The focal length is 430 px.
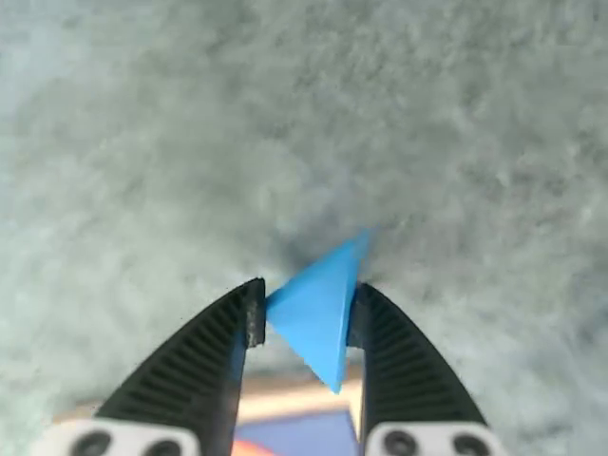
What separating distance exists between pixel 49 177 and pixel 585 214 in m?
0.16

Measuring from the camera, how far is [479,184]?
0.12 meters

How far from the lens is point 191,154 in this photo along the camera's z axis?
0.13m

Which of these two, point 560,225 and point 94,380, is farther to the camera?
point 94,380

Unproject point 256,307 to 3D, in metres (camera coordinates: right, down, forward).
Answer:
(-0.011, 0.022, 0.113)

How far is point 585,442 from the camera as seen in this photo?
16.2 cm

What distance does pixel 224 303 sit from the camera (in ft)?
0.37

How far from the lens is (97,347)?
0.536ft

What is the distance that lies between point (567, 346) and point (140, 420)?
134 millimetres

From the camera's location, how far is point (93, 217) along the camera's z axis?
0.455 ft

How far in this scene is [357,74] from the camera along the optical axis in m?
0.11

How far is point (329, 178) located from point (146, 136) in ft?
0.18

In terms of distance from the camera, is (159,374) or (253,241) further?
(253,241)

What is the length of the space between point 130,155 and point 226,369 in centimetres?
7.2

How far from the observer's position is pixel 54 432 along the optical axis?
0.238 feet

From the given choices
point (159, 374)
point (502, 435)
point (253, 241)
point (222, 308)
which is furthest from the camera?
point (502, 435)

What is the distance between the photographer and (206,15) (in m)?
0.11

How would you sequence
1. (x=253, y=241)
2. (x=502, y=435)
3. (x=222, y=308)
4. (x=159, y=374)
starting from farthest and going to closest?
(x=502, y=435) > (x=253, y=241) > (x=222, y=308) > (x=159, y=374)

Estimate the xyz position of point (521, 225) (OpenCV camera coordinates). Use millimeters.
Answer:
(64, 1, 125)

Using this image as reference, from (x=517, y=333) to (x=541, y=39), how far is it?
91 millimetres

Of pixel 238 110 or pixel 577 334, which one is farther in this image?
pixel 577 334

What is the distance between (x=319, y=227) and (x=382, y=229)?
19 millimetres

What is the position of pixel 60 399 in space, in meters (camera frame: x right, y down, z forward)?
(-0.099, 0.073, 0.179)
